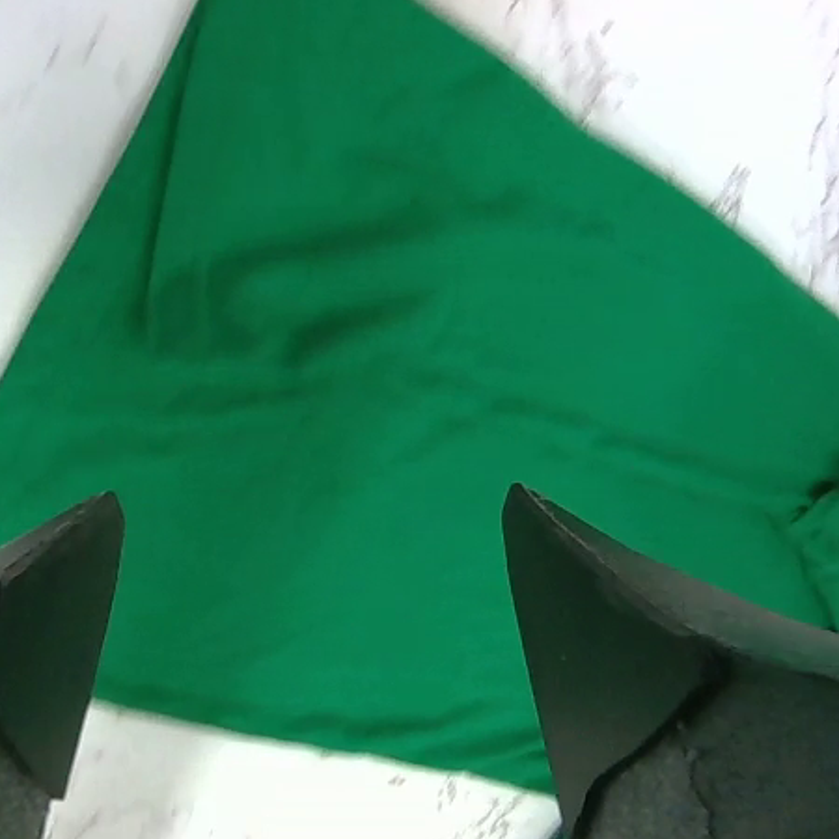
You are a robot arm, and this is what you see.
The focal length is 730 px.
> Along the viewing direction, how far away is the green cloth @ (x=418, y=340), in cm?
about 29.5 cm
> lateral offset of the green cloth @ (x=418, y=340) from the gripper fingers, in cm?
4.3 cm right
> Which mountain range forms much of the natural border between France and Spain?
The Pyrenees
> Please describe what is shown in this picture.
A green cloth with soft creases lies on a white surface with dark, streaky markings, and two dark gripper fingers are visible at the lower edges of the picture.
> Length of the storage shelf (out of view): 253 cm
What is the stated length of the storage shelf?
The stated length of the storage shelf is 253 cm.
